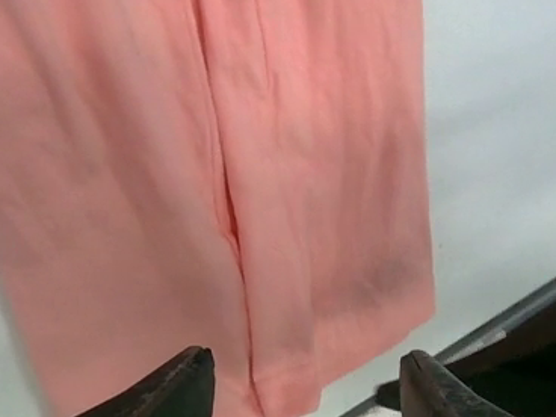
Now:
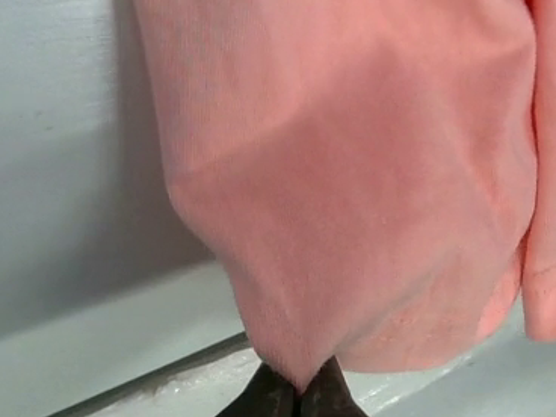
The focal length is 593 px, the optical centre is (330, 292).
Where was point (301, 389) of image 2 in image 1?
on the gripper
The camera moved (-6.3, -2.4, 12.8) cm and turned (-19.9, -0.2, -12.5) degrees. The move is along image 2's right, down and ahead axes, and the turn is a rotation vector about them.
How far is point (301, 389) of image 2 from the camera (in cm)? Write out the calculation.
Same point in image 1: it moves with the camera, so can't triangulate
Depth by eye ≈ 11.2 cm
